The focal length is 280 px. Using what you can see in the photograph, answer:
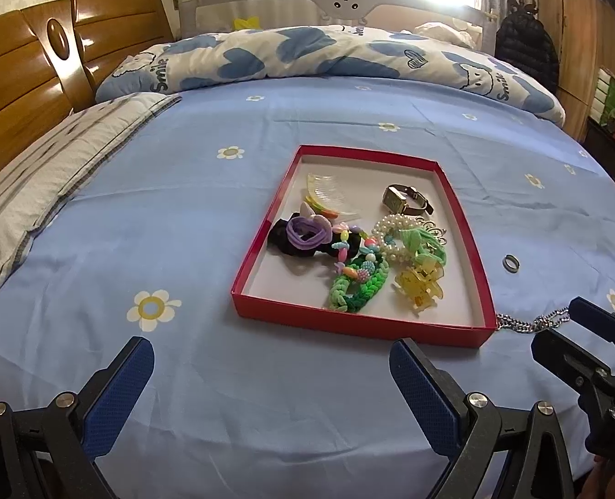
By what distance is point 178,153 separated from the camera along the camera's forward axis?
17.35 inches

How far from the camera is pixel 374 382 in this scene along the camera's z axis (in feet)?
0.59

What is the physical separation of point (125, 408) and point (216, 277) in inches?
7.02

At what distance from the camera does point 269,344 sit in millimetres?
200

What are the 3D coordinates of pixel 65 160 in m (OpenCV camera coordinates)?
(-0.448, -0.178, 0.367)

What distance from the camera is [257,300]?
0.652 feet

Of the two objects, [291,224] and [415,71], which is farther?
[415,71]

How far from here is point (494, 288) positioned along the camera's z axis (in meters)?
0.24

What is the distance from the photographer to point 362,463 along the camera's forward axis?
13.6cm

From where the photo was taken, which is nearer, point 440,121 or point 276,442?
point 276,442

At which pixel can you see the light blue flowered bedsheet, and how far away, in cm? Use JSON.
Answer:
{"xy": [194, 215], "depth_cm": 31.5}

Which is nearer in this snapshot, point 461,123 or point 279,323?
point 279,323

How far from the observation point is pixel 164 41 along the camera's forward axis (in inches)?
44.53

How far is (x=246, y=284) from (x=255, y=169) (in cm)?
22.2

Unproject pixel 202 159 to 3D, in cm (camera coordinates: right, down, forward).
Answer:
(-16.8, -14.9, 42.2)

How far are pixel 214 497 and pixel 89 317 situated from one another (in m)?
0.19

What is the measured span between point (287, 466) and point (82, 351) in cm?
19.3

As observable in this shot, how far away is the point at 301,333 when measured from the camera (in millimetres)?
207
